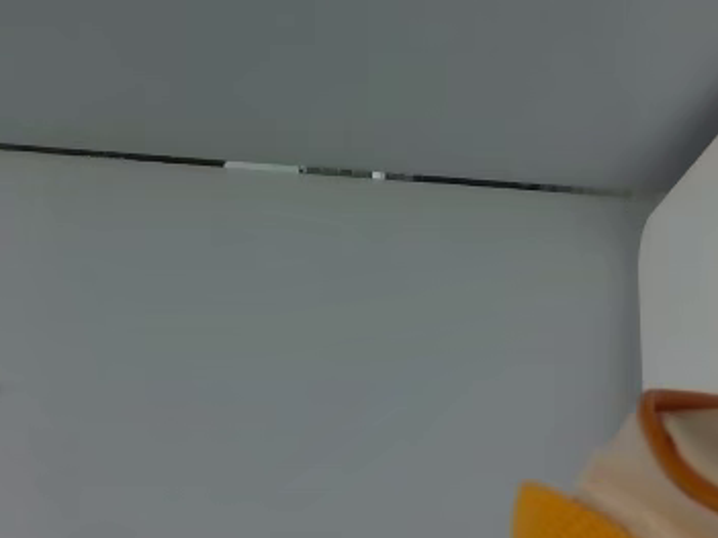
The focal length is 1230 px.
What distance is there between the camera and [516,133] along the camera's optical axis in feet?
2.542

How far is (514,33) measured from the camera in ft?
2.118

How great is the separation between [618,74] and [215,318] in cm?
31.5

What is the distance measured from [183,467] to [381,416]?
0.135 meters

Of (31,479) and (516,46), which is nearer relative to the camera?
(516,46)

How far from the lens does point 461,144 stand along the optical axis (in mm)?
795

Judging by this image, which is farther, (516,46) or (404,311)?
(404,311)

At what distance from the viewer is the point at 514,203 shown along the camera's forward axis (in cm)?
86.6

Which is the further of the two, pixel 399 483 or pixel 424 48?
pixel 399 483

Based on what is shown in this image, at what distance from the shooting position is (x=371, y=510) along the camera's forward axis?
2.678ft

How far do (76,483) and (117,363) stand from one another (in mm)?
82

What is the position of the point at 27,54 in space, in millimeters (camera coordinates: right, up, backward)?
(-190, 123, -697)

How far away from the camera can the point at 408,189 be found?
2.839ft

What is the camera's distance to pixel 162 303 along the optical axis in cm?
83.4

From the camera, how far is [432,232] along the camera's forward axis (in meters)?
0.859

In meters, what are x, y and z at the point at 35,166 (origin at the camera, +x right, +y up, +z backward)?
(-0.225, 0.071, -0.850)

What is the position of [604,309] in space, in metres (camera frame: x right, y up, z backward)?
(0.165, -0.027, -0.852)

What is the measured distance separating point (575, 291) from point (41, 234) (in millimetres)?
367

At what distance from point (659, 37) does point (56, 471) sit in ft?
1.508

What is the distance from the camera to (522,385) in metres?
0.839

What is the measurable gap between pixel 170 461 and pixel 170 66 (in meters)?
0.266
